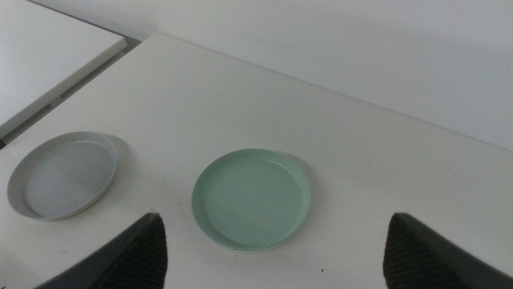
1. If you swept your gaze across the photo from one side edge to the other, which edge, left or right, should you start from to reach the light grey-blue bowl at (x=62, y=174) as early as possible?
Left
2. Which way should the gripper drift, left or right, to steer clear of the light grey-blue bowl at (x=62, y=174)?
Right
